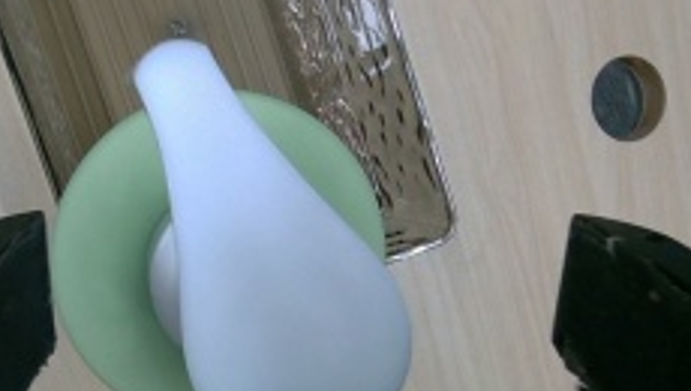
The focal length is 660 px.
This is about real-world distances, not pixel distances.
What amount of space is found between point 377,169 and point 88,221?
236 millimetres

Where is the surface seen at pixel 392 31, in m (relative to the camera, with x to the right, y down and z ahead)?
(0.018, -0.068, 0.278)

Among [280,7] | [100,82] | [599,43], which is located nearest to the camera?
[100,82]

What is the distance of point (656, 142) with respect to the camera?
41.2cm

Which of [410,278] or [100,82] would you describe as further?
[410,278]

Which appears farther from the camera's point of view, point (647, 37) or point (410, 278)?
point (647, 37)

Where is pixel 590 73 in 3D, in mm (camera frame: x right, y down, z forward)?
(136, -69, 396)

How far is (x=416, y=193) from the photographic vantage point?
1.036 ft

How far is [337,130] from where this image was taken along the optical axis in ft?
1.16

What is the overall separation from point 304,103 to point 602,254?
0.27 m

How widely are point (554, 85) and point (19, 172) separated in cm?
29.3

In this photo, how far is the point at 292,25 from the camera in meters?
0.34

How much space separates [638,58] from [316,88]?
7.61 inches

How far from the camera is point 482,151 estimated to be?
1.237ft

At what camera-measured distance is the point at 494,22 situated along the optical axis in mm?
376

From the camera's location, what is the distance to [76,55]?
0.31 m

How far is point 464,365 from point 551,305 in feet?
0.20

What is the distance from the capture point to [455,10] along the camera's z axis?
1.210 feet

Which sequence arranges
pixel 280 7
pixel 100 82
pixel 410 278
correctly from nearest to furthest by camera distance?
pixel 100 82 < pixel 280 7 < pixel 410 278

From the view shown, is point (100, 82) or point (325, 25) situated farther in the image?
point (325, 25)

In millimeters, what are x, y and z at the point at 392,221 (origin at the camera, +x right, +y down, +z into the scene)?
(23, 13, 347)

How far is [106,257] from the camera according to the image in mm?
131
